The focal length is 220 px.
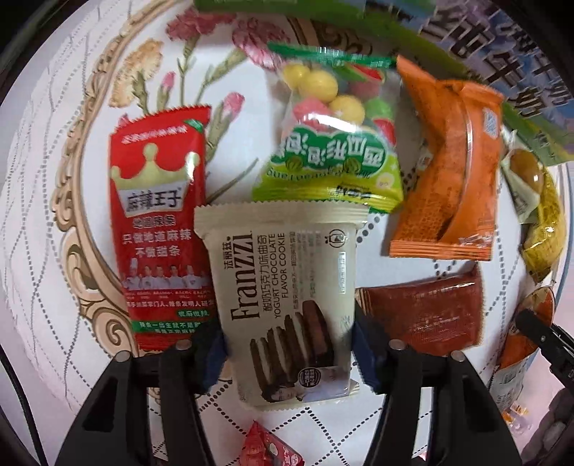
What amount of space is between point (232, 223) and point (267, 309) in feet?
0.119

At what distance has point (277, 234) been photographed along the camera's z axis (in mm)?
82

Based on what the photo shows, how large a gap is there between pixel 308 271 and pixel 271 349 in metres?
0.036

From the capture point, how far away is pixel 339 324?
0.284ft

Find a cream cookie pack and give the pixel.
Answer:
[287, 297]

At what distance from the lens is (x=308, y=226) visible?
8.3 cm

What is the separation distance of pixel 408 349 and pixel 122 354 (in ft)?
0.361

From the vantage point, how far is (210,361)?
0.068m

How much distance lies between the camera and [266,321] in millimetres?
84

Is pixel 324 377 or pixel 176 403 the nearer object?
pixel 176 403

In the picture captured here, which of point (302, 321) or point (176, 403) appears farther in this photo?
point (302, 321)

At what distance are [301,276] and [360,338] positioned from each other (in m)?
0.035

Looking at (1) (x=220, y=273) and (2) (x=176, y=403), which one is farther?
(1) (x=220, y=273)

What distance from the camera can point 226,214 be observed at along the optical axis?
81mm

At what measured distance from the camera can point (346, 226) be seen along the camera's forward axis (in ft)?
0.277

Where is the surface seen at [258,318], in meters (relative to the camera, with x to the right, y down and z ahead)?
(-0.013, 0.029, 0.084)

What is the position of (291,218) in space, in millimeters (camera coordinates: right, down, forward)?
(0, -10, 82)

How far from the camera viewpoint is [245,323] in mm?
83
